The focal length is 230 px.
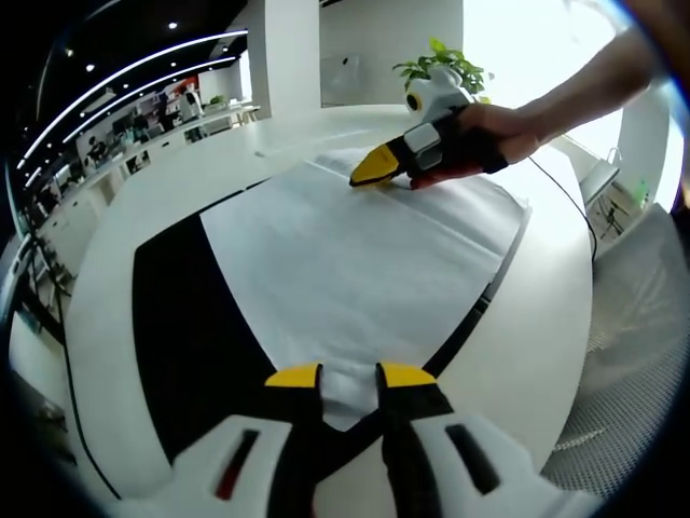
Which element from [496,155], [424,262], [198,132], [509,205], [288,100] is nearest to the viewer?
[424,262]

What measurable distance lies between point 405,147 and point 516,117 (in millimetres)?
148

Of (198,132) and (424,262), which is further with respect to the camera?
(198,132)

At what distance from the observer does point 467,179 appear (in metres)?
0.29

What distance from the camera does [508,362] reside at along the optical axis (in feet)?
0.38

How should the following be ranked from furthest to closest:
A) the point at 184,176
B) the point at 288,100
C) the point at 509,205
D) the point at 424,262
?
1. the point at 288,100
2. the point at 184,176
3. the point at 509,205
4. the point at 424,262

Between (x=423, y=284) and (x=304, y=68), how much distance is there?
3058mm

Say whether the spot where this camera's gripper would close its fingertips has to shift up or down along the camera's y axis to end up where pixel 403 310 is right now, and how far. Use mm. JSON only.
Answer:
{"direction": "up", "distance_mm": 24}

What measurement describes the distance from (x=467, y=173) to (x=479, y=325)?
0.18 meters

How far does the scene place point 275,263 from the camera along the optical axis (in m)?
0.18

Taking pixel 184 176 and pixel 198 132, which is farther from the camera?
pixel 198 132

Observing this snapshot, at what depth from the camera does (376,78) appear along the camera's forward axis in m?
2.23

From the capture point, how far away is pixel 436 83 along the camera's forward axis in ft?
0.65

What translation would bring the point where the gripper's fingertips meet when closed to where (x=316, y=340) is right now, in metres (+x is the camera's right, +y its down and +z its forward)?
(-0.023, -0.008, 0.018)

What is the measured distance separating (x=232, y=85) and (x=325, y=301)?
7.37 meters

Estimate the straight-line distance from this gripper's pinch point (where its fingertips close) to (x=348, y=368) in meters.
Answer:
0.007

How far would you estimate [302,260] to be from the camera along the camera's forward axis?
0.600ft

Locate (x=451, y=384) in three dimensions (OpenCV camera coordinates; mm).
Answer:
(61, 75, 111)

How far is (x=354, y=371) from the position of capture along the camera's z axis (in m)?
0.12

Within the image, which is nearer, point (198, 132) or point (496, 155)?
point (496, 155)

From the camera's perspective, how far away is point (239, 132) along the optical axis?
66.3 centimetres

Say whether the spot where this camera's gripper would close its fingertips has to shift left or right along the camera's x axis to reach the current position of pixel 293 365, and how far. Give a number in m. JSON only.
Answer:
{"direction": "left", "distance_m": 0.036}

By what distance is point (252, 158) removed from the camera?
40.3 centimetres

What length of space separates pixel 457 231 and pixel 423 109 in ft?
0.51

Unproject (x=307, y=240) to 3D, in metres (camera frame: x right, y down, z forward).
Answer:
(-0.037, -0.016, 0.201)

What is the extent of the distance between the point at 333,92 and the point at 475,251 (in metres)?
3.61

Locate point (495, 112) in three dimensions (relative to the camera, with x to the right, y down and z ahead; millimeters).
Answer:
(165, -164, 176)
